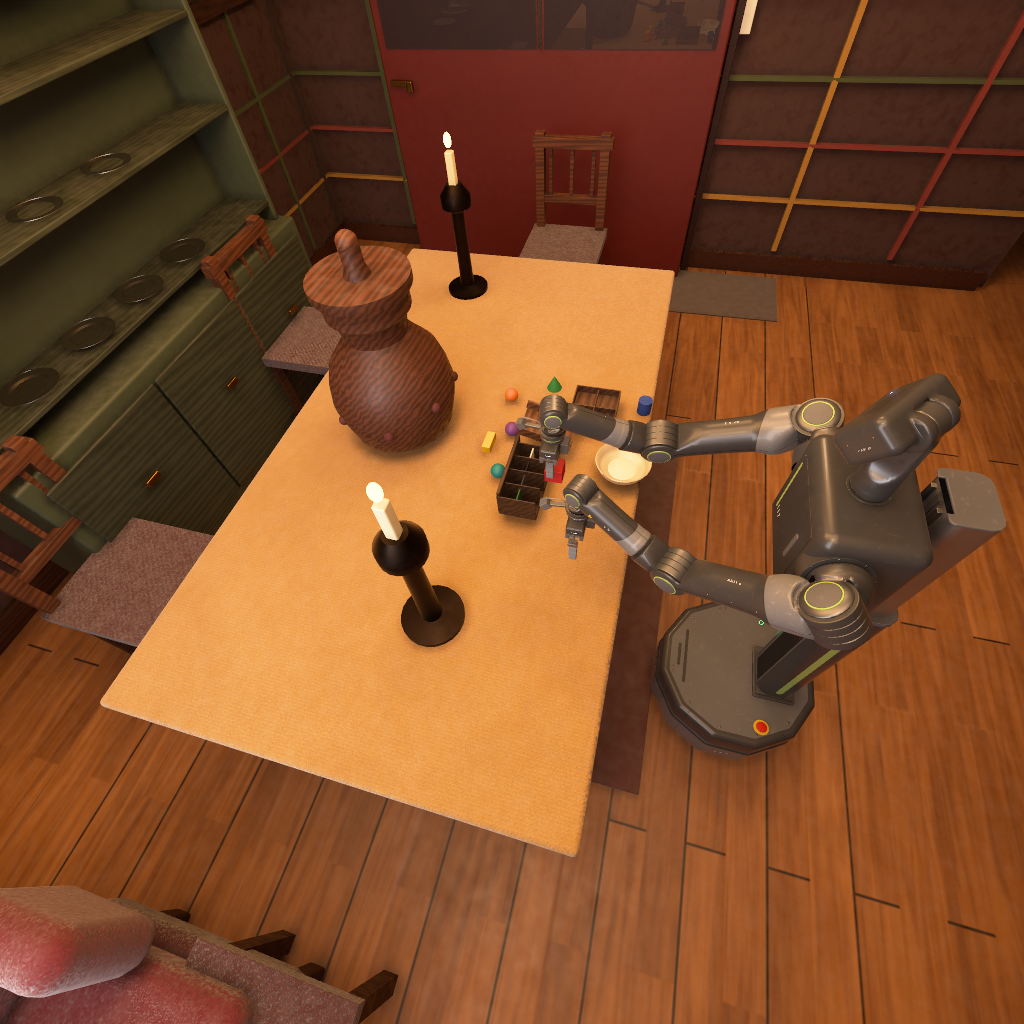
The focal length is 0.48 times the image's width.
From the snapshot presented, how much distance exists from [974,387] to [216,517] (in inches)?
160.02

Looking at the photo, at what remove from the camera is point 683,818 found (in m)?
1.762

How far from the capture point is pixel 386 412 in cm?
157.8

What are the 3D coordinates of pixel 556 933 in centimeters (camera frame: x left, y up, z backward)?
(-14.0, -133.0, -161.0)

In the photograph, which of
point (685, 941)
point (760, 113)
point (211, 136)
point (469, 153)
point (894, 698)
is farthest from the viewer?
point (469, 153)

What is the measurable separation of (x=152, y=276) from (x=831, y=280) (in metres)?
3.939

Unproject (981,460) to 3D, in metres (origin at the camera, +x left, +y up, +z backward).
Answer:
(-2.331, 0.256, -2.533)

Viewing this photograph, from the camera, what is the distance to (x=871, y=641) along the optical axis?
81.27 inches

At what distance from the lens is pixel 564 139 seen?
2.735 metres

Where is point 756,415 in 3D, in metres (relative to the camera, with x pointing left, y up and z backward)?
(-0.572, 0.226, -1.194)

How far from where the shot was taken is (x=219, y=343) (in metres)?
2.312

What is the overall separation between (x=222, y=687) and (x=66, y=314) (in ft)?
5.536

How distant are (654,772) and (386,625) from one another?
1.148m

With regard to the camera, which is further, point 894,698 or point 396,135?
point 396,135

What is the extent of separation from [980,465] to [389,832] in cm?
314.2

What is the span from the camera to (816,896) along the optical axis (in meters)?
1.622

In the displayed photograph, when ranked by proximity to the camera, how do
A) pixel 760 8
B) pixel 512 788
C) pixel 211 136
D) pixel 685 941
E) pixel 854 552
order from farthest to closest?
pixel 760 8, pixel 211 136, pixel 685 941, pixel 512 788, pixel 854 552

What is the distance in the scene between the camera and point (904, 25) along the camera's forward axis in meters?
2.479

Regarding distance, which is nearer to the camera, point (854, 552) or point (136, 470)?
point (854, 552)

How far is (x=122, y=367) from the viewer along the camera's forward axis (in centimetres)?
200.8

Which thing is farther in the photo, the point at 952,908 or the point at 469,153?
the point at 469,153

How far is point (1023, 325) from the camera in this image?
120.94 inches

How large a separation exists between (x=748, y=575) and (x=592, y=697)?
50.6 centimetres
